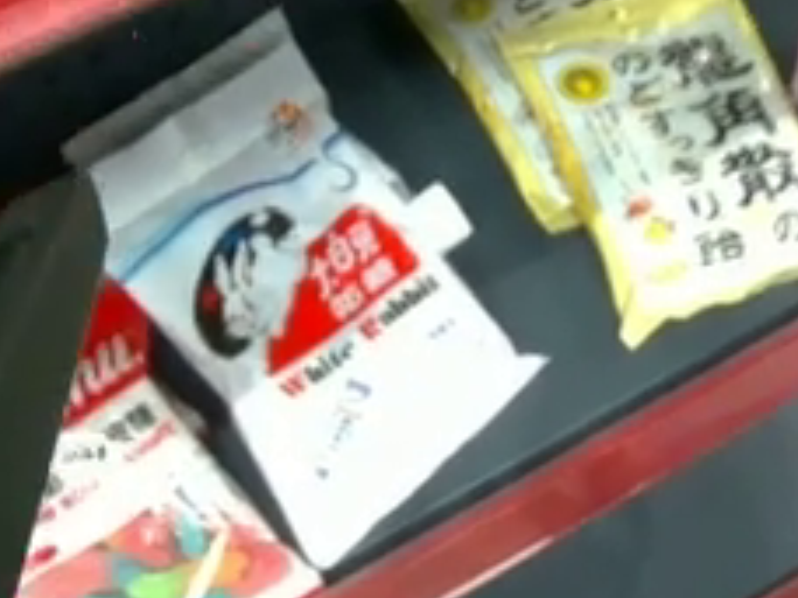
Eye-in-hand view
At its longest, the white snack bag at <278, 267> measures roughly 208 mm.
The white snack bag at <278, 267> sits 533 mm from the camera.
The width of the white snack bag at <278, 267> is 121 mm.
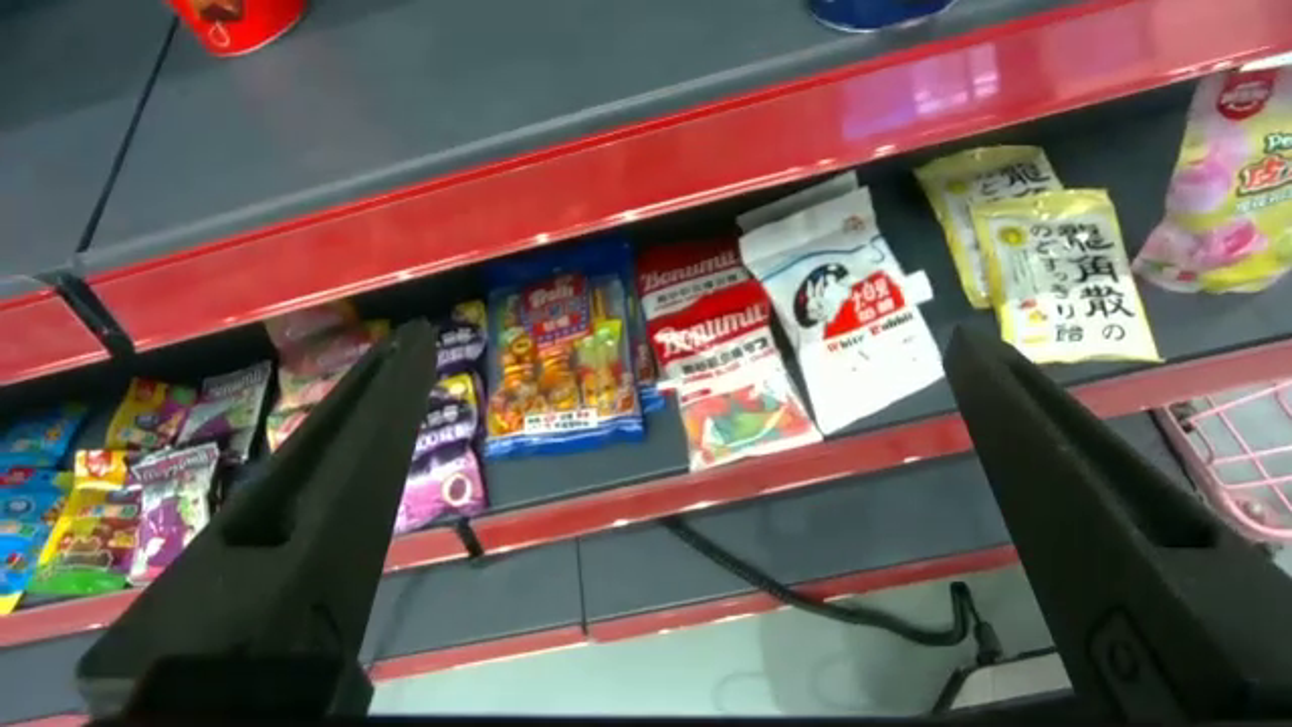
The white snack bag at <818, 259> sits 653 mm from the camera.
